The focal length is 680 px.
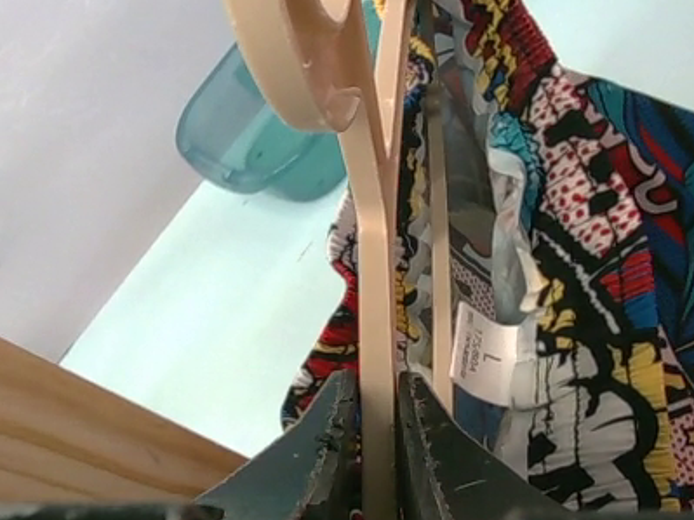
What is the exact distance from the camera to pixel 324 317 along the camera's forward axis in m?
0.646

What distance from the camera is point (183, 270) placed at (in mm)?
810

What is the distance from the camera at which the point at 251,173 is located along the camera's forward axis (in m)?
0.719

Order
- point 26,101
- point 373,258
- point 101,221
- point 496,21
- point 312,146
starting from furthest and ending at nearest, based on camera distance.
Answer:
point 101,221, point 26,101, point 312,146, point 496,21, point 373,258

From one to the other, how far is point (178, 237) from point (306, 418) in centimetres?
76.8

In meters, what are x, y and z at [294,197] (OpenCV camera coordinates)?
(-0.055, -0.067, 0.744)

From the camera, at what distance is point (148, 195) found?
0.927 meters

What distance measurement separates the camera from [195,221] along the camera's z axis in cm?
85.0

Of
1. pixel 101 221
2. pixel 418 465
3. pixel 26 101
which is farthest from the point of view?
pixel 101 221

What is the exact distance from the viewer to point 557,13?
694 mm

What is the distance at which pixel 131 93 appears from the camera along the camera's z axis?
867 millimetres

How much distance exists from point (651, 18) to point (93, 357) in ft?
2.305

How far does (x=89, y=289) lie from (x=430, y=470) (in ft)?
2.994

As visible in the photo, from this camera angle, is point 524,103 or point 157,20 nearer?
point 524,103

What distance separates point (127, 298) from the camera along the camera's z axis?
0.843 meters

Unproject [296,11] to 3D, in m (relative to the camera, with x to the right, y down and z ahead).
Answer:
(-0.007, -0.033, 0.092)

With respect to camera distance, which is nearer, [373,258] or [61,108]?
[373,258]

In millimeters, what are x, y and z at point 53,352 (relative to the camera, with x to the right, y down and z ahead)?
(-396, 125, 929)

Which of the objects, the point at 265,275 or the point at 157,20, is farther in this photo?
the point at 157,20

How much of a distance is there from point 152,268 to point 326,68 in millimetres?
781

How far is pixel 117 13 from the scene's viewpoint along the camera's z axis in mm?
824

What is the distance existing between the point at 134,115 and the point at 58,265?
0.215 metres

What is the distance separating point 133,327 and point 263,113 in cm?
31.1
